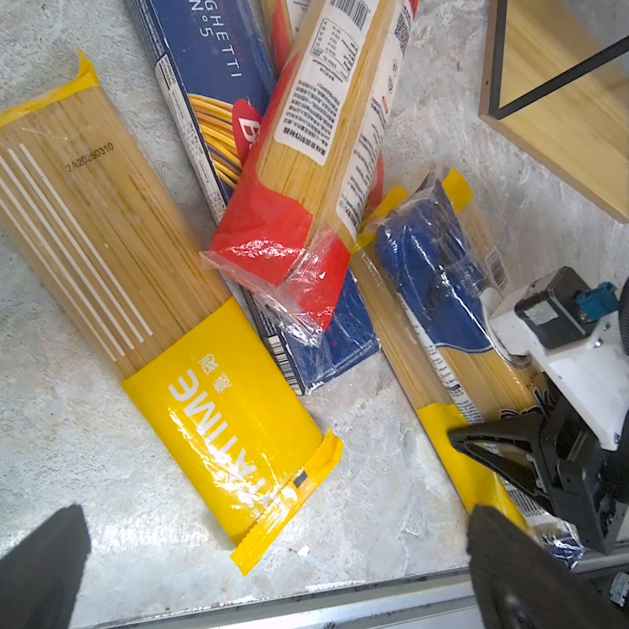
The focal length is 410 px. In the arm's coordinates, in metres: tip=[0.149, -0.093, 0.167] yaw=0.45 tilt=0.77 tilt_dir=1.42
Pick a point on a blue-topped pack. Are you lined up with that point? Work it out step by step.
Blue-topped pack: pixel (433, 276)
Going straight down, the gripper lands at: (155, 421)
Gap right in the image: about 0.154 m
Gap up in the image: about 0.075 m
Image right, in the arm's axes = (cos(yaw), sin(yaw)) = (cos(0.45), sin(0.45)) = (0.900, 0.435)
Image up, in the arm's axes = (-sin(yaw), cos(yaw)) = (-0.435, 0.900)
Move = gap right * image right + gap up * image up = 0.154 * (0.900, 0.435) + 0.075 * (-0.435, 0.900) = (0.106, 0.134) m
Goal = tip + move = (0.149, -0.093) + (0.106, 0.134) = (0.255, 0.041) m
Distance to move = sqrt(0.106^2 + 0.134^2) = 0.171 m
Lined up (within 0.02 m)? 0.171 >= 0.02, so no
